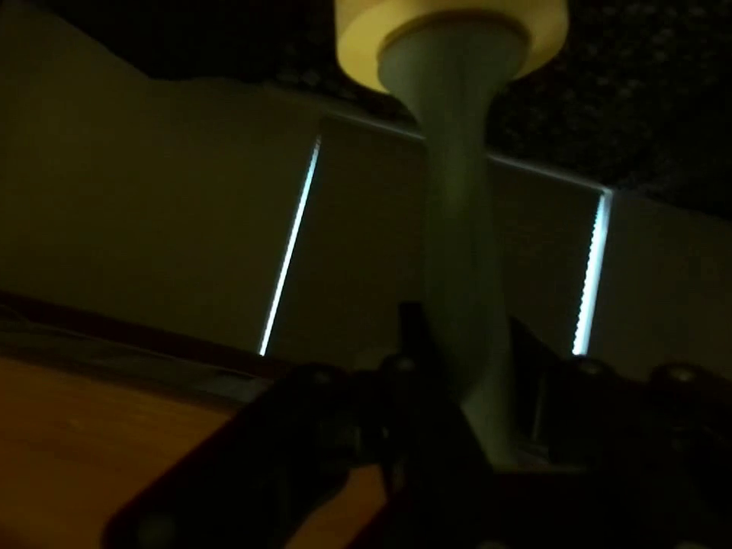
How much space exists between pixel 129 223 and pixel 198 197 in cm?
22.0

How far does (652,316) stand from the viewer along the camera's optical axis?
5.396 ft

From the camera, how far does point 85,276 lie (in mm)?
1618

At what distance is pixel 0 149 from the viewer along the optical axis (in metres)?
1.677

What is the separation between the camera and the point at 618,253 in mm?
1639

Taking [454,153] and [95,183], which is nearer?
[454,153]

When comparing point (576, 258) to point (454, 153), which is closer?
point (454, 153)

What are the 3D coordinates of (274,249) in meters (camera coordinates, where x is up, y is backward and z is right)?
(0.071, -1.586, -0.260)

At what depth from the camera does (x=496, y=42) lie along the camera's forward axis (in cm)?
18.4

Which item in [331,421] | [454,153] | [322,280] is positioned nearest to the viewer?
[331,421]

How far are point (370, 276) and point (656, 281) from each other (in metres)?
0.829

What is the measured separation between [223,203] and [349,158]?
0.387 metres

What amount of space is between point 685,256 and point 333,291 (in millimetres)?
1026

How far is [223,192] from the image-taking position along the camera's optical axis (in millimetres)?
1608

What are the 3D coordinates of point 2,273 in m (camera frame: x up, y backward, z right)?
(0.003, -1.642, -1.086)

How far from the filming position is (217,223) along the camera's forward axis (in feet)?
5.249

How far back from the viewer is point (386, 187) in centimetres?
159.2

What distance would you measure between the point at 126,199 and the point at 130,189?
31 mm

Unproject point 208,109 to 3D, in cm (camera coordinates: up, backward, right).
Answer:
(48.8, -164.1, -46.6)

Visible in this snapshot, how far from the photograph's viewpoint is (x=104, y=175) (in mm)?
1640

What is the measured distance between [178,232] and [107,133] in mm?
382

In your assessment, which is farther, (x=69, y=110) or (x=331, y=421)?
(x=69, y=110)

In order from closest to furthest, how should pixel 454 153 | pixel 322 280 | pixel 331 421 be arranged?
pixel 331 421
pixel 454 153
pixel 322 280
